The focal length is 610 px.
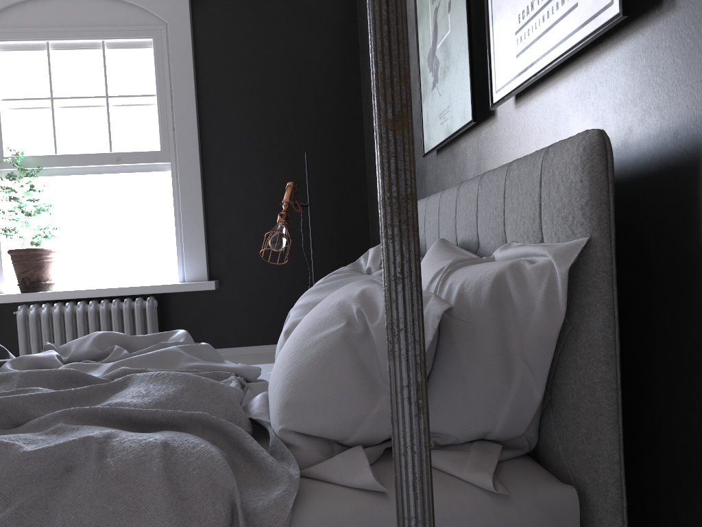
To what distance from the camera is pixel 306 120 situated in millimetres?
5207

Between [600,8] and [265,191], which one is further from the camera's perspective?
[265,191]

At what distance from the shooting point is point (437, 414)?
1.41 metres

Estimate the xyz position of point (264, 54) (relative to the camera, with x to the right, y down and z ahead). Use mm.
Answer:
(-735, -1871, 5148)

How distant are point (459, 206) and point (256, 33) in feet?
12.4

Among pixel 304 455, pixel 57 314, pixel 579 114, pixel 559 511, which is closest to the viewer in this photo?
pixel 559 511

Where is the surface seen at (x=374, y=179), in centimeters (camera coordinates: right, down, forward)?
(19, -77, 485)

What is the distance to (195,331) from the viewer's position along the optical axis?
5.16m

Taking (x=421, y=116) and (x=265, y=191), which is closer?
(x=421, y=116)

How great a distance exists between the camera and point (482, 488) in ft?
4.08

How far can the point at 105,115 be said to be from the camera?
4.94m

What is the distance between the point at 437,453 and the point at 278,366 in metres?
0.48

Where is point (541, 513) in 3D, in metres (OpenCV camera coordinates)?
(0.39, 0.48, 1.23)

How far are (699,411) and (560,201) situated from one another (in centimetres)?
49

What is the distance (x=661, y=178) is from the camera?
4.00 feet

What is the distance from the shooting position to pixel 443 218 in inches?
88.0

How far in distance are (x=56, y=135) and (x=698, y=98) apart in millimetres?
4910

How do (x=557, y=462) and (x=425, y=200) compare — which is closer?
(x=557, y=462)

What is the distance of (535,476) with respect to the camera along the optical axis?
130 cm

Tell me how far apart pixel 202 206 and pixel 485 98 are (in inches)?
129

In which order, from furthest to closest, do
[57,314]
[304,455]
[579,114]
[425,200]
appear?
[57,314] → [425,200] → [579,114] → [304,455]

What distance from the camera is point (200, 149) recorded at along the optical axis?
508cm

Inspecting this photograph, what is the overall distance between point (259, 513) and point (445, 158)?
1.98 metres
